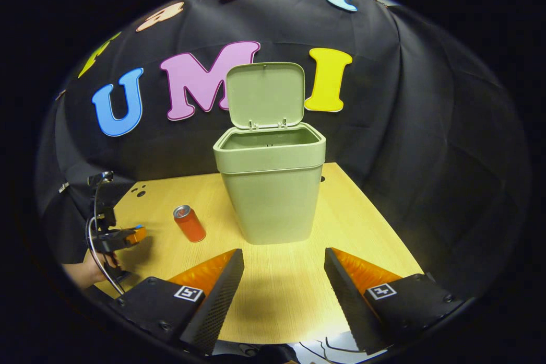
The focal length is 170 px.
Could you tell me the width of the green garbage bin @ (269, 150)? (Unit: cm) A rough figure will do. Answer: Around 19 centimetres, I'd say.
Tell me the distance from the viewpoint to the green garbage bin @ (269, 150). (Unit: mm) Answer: Depth: 255 millimetres.
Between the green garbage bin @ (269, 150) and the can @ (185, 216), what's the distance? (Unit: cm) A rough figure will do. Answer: Around 29 centimetres, point to point.
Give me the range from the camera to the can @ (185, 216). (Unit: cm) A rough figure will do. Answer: Somewhere near 37 centimetres.
